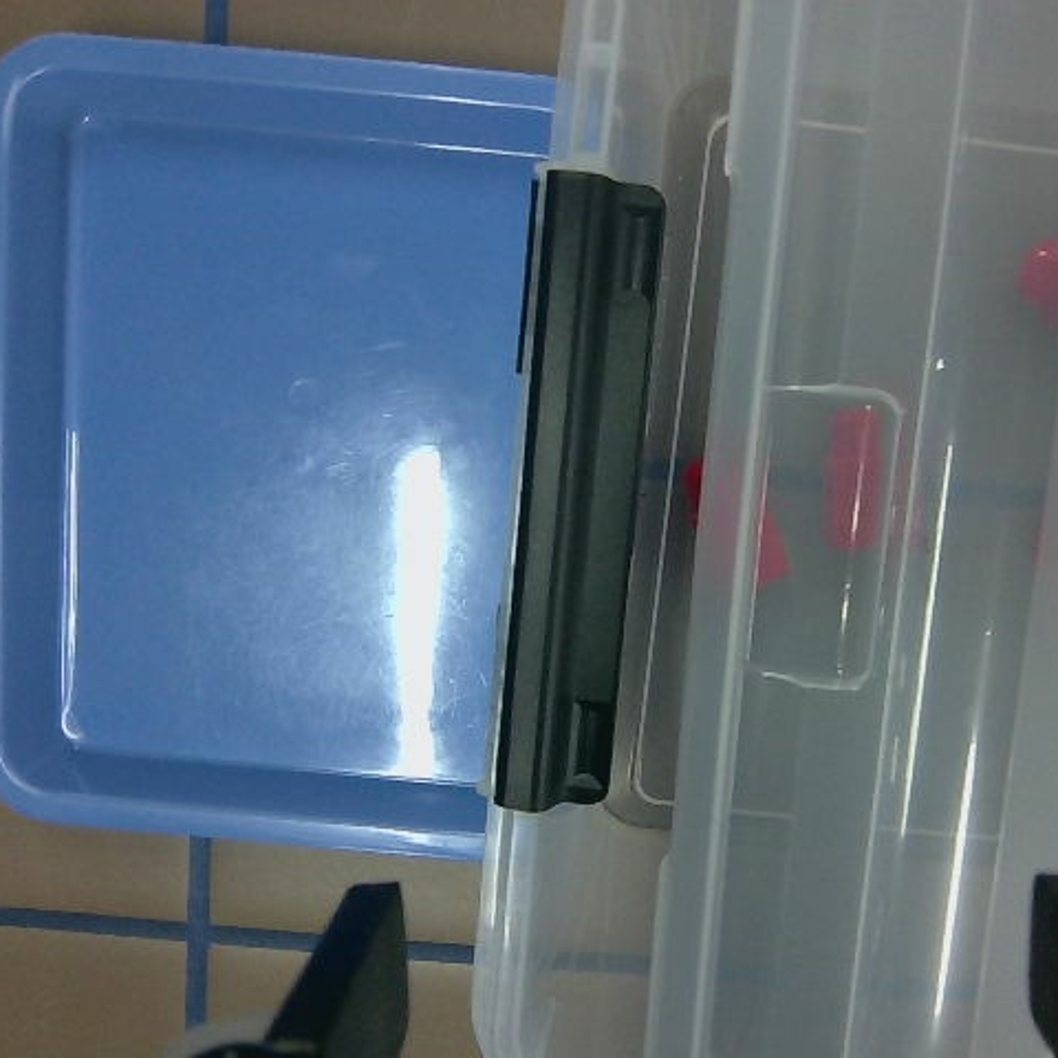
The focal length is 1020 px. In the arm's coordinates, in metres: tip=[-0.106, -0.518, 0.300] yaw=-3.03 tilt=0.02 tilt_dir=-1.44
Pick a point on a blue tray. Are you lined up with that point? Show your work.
Blue tray: at (252, 254)
Going straight down, the gripper lands at: (665, 602)
Offset right in the image ≈ -0.175 m
Offset up in the image ≈ 0.156 m
Image right, in the arm's axes = (cos(yaw), sin(yaw)) = (cos(-3.03), sin(-3.03)) = (-0.994, -0.111)
Image up, in the arm's axes = (-sin(yaw), cos(yaw)) = (0.111, -0.994)
Move = offset right × image right + offset up × image up = -0.175 × (-0.994, -0.111) + 0.156 × (0.111, -0.994) = (0.191, -0.136) m
New position = tip + move = (-0.106, -0.518) + (0.191, -0.136) = (0.085, -0.654) m
Distance to move = √(0.191² + (-0.136)²) = 0.234 m
Lined up (within 0.02 m)? 0.234 ≥ 0.02, so no
